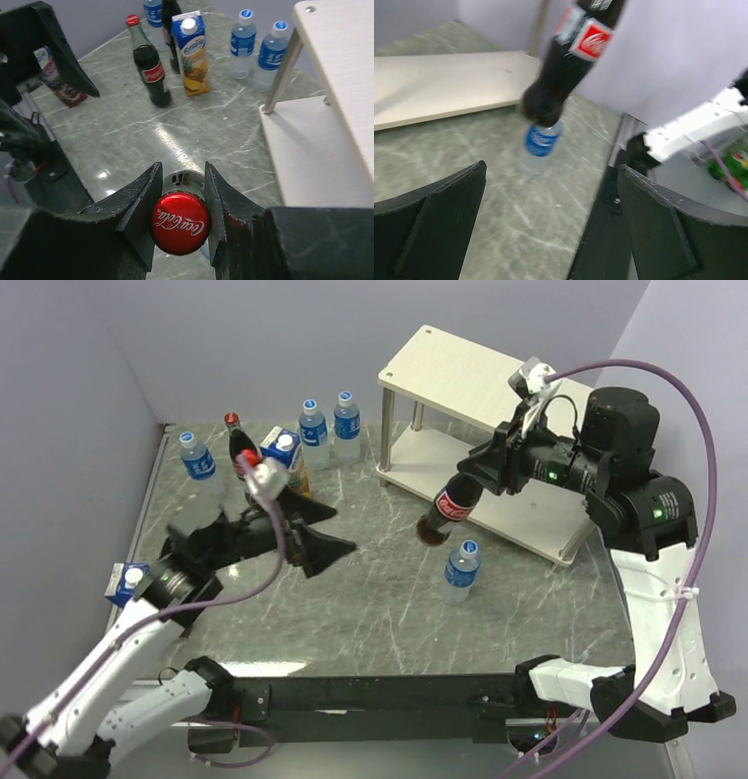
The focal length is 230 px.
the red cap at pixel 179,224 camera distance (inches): 3.9
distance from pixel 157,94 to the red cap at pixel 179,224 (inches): 22.1
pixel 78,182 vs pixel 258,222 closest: pixel 258,222
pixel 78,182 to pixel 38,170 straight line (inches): 5.0
